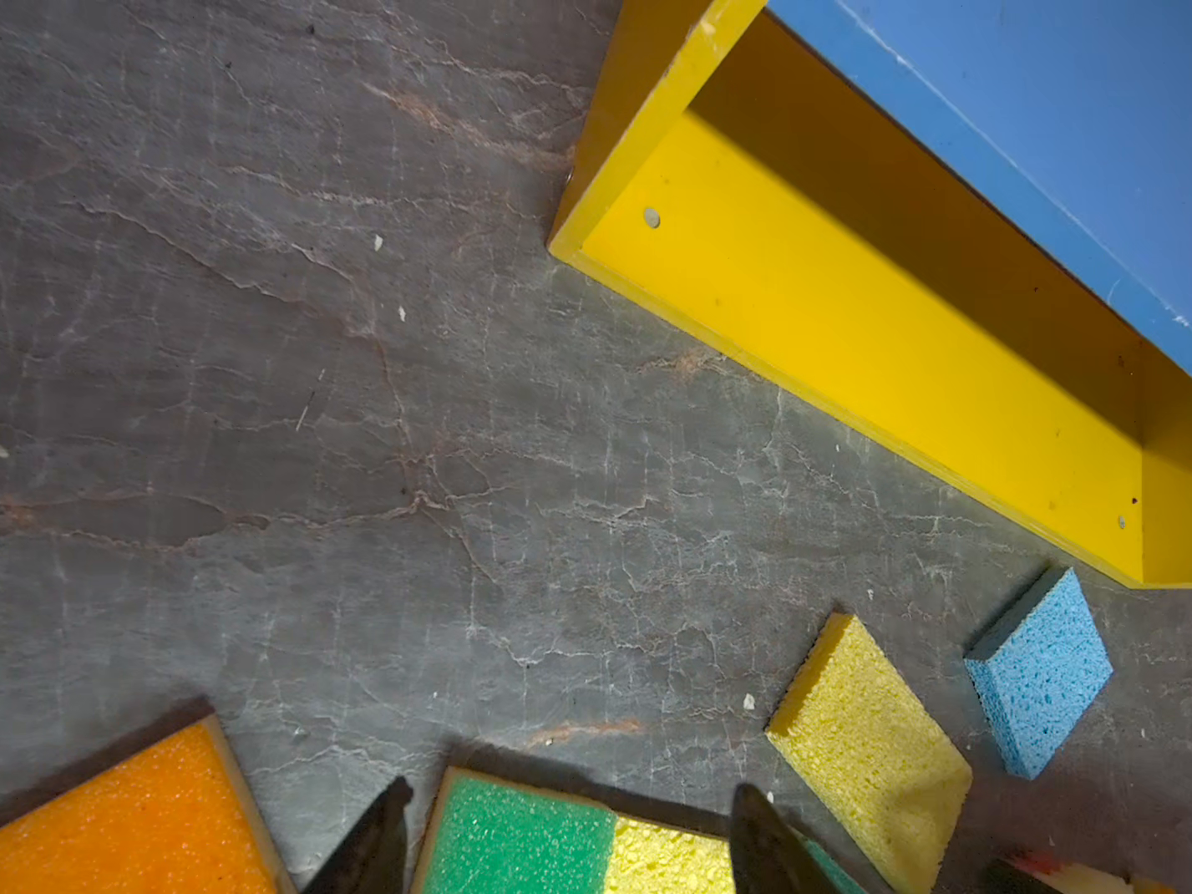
1. What length does the board sponge @ 854,733 have? I need it in inches. Format: JSON
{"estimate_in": 4.9}
2. please estimate depth for the blue sponge @ 1038,666
I need it in inches. Format: JSON
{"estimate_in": 14.0}
